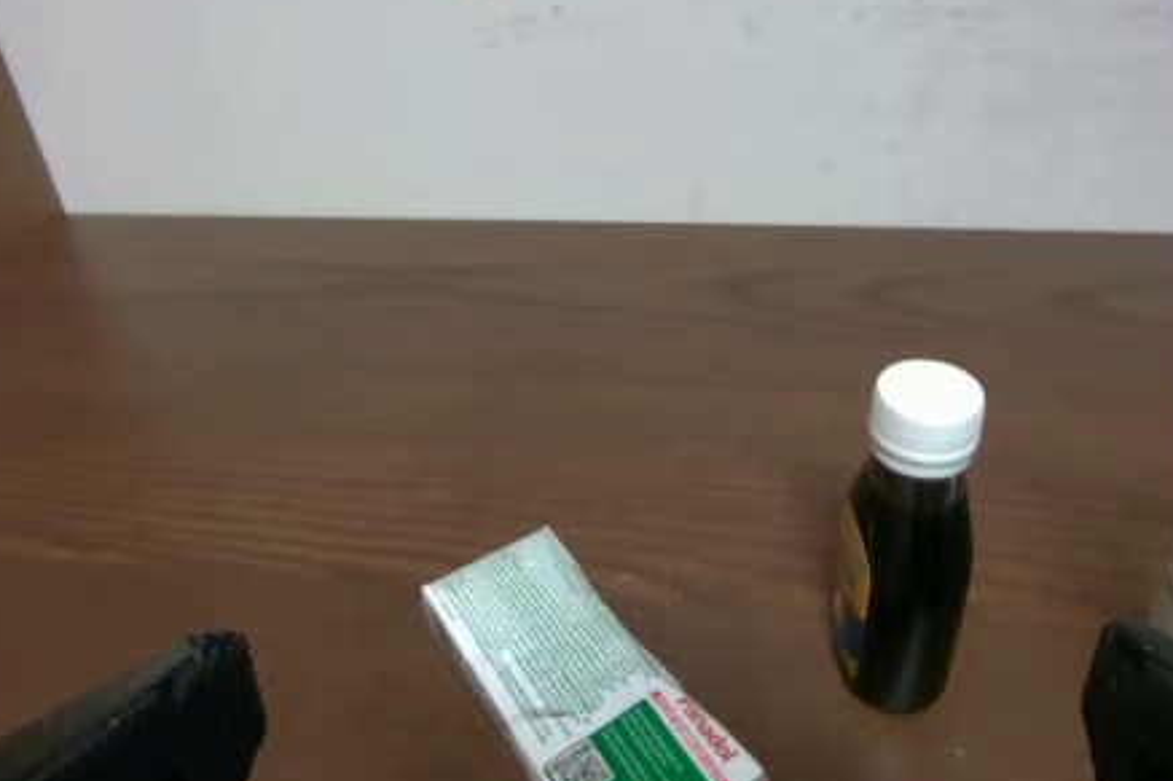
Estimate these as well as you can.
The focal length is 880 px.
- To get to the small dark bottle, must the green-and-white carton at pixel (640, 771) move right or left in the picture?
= right
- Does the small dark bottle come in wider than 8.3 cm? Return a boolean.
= false
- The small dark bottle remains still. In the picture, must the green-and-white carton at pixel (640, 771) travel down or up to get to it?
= up
